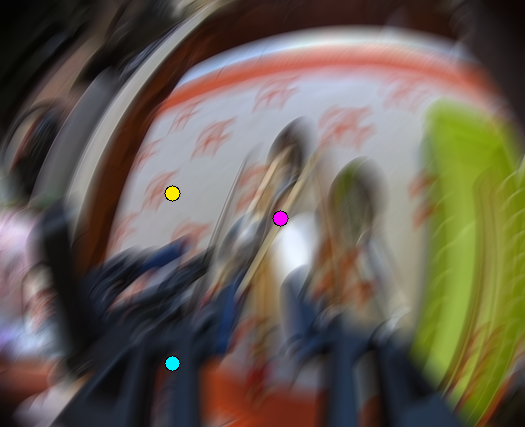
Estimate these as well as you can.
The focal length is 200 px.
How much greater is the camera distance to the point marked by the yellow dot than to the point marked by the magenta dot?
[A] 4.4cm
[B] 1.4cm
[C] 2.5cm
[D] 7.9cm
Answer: D
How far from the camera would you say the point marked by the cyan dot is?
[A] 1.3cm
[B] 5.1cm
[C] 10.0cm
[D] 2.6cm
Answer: B
